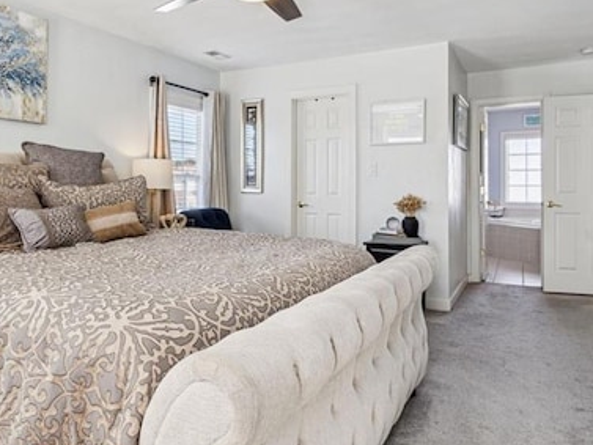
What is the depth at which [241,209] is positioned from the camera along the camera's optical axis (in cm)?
560

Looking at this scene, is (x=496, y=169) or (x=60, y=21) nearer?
(x=60, y=21)

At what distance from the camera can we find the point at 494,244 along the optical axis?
8569 millimetres

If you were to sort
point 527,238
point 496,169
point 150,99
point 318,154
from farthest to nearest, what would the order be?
1. point 496,169
2. point 527,238
3. point 318,154
4. point 150,99

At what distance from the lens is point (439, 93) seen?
15.2 ft

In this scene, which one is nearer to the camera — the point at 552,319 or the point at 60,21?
the point at 60,21

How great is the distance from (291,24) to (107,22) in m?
1.46

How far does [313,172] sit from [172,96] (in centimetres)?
169

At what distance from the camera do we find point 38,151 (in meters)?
3.08

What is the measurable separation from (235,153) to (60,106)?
2283 mm

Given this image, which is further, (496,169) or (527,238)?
(496,169)

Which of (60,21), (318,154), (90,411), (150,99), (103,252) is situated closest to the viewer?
(90,411)

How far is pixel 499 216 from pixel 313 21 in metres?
6.97

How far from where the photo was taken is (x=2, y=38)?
3.03 m

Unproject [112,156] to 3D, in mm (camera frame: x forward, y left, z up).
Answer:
(4035, 1557, 560)

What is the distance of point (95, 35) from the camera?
381cm

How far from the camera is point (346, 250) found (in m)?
2.54

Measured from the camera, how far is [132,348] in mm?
1113

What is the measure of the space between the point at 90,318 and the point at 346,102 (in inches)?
170

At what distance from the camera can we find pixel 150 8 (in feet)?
11.3

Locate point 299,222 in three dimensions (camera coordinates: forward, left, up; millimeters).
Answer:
(5483, -17, 11)

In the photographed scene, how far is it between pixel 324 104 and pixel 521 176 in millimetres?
6220

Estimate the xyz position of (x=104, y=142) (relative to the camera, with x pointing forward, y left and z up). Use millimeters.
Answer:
(3960, 1599, 669)
